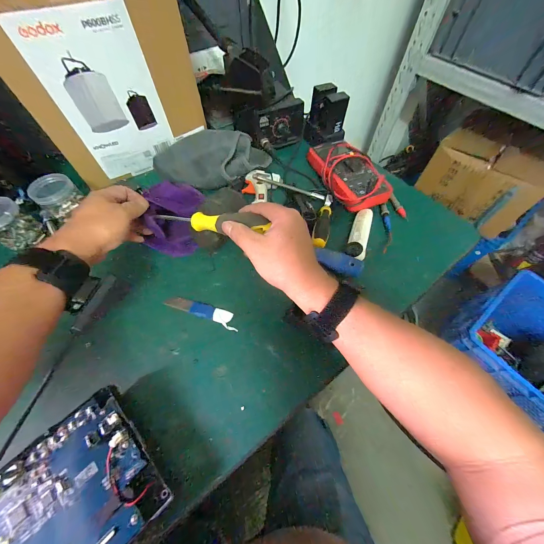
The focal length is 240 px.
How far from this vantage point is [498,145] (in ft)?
3.61

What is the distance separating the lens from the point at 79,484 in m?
0.24

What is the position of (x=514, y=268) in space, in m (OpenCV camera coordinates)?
(1.292, -0.016, 1.263)

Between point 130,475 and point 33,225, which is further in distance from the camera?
point 33,225

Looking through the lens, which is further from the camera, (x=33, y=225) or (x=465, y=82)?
(x=465, y=82)

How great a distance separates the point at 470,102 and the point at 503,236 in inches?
25.85

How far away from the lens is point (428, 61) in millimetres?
1209

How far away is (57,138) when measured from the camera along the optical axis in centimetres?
39.7

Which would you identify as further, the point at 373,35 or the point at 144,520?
the point at 373,35

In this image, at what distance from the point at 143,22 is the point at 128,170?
0.766 feet

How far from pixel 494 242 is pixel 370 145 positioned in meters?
0.76

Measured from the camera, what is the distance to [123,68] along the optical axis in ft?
1.20

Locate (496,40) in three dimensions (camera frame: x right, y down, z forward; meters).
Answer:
(0.821, -0.844, 0.867)

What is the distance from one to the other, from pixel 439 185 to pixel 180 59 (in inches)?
42.79

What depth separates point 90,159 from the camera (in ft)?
1.47

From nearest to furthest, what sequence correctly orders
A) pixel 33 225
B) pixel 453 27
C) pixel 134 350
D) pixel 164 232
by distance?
1. pixel 134 350
2. pixel 164 232
3. pixel 33 225
4. pixel 453 27

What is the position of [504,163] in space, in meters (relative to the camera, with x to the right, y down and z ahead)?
(0.960, -0.447, 0.981)

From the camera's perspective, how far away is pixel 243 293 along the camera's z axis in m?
0.36

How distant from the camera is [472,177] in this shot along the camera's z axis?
35.40 inches

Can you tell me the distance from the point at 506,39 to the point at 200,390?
1432 millimetres

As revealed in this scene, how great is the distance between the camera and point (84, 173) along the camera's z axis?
1.474 feet

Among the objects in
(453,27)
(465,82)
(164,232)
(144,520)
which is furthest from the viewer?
(465,82)

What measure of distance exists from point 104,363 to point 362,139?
134.6cm
